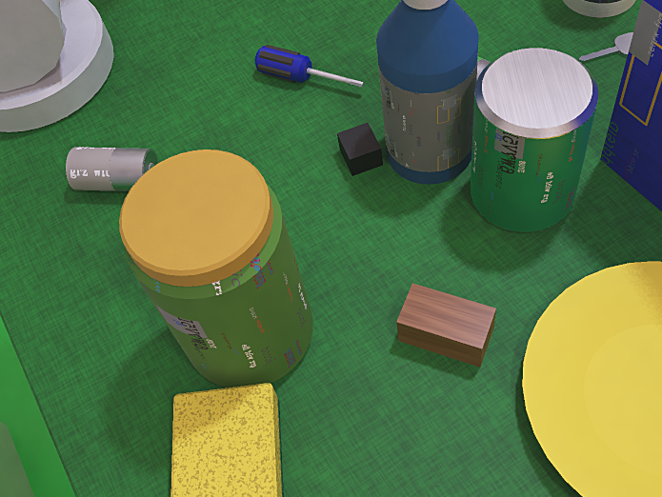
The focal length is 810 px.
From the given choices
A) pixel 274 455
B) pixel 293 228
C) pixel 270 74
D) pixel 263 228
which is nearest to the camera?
pixel 263 228

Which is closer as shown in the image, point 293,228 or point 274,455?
point 274,455

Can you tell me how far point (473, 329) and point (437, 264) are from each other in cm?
7.3

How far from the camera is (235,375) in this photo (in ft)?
1.644

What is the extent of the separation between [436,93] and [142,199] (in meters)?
0.202

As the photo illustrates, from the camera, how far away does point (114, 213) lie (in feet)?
2.022

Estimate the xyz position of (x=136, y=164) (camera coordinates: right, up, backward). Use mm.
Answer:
(-144, 62, -598)

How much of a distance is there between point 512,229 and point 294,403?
19.2 cm

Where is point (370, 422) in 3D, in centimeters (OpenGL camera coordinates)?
(2.4, -10.9, -50.4)

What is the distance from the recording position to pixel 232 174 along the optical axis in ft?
1.417

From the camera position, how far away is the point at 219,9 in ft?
2.381

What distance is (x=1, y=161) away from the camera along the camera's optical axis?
0.659 metres

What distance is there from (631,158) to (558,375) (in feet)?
0.552

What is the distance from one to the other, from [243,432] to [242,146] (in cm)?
24.7

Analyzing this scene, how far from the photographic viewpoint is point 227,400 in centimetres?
49.4

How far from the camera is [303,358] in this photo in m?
0.533

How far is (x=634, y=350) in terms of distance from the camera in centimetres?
50.4

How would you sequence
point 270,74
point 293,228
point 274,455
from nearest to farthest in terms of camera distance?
1. point 274,455
2. point 293,228
3. point 270,74

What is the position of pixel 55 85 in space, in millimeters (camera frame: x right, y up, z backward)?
(-221, 131, -649)

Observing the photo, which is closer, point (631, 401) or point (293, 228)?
point (631, 401)

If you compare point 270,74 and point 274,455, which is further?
point 270,74

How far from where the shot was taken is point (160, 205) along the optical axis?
427 mm

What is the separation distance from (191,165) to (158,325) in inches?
6.38
